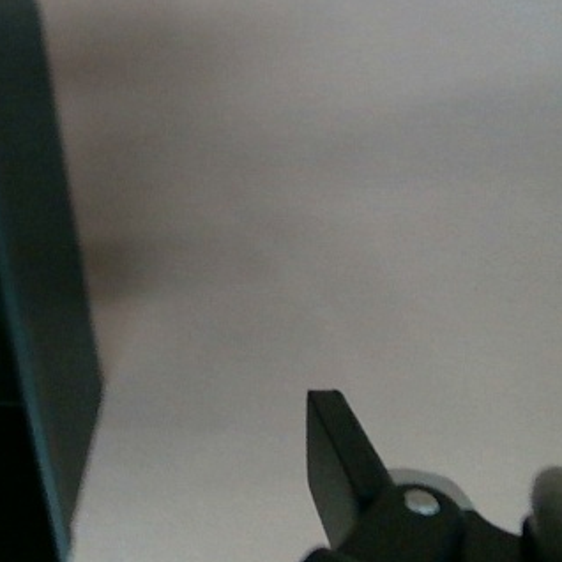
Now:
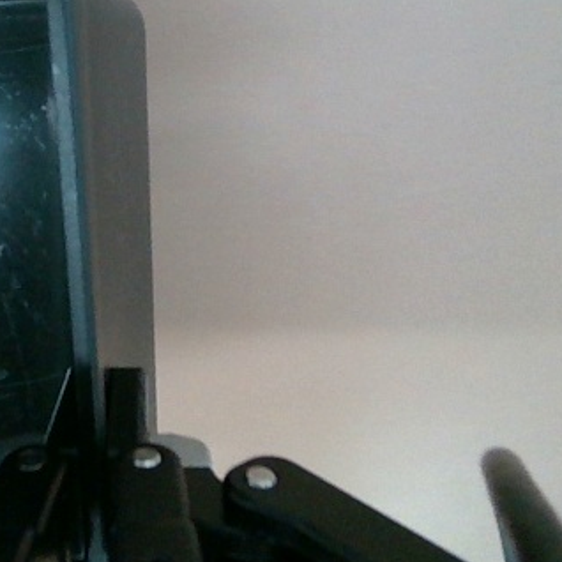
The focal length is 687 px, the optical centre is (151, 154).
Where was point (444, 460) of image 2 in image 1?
out of view
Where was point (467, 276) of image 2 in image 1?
out of view
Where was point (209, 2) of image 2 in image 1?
out of view
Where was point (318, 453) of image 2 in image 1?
out of view
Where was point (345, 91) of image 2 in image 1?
out of view
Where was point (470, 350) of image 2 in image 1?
out of view
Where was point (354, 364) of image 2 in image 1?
out of view
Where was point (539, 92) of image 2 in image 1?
out of view
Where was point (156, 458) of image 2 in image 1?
on the gripper
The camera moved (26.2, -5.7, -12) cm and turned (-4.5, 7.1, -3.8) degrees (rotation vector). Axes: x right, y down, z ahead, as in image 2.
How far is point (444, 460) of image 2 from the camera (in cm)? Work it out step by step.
Same point in image 1: out of view, so can't triangulate
Depth ≈ 45.1 cm
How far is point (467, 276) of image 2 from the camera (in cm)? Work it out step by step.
Same point in image 1: out of view, so can't triangulate
Depth ≈ 39.8 cm
